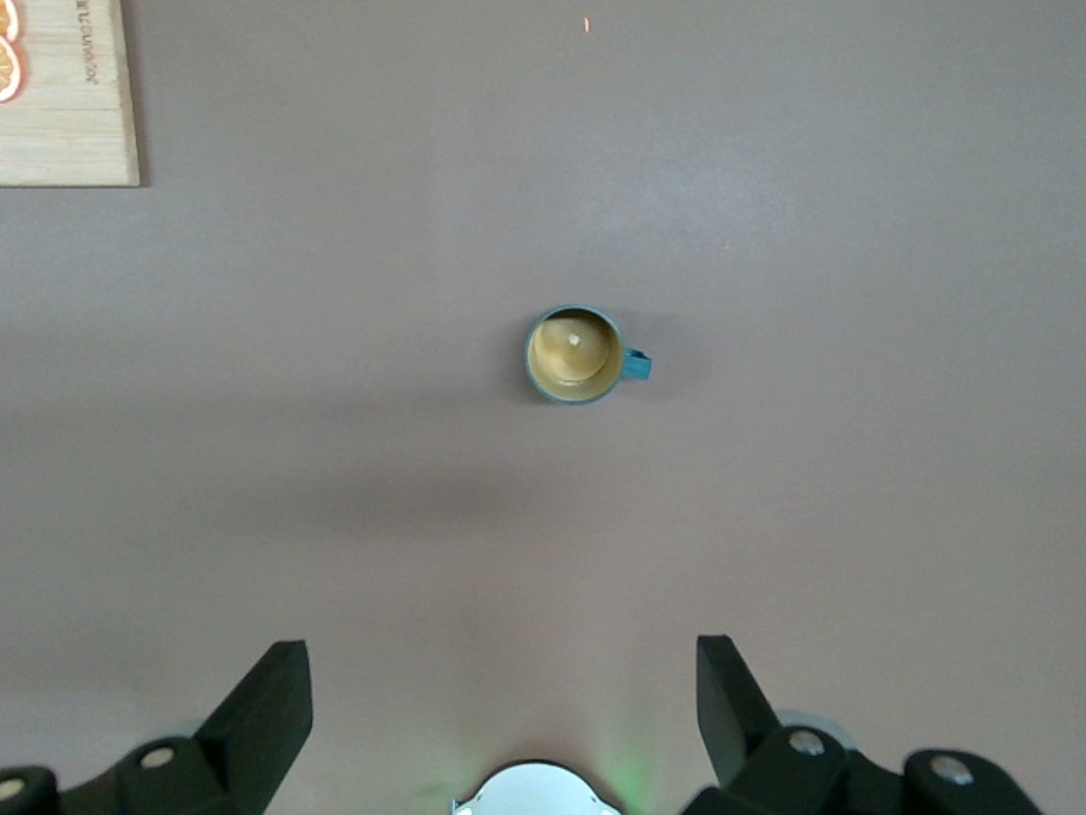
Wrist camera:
Check whether the cup at (579, 355) measures more than 4 cm from side to side.
Answer: yes
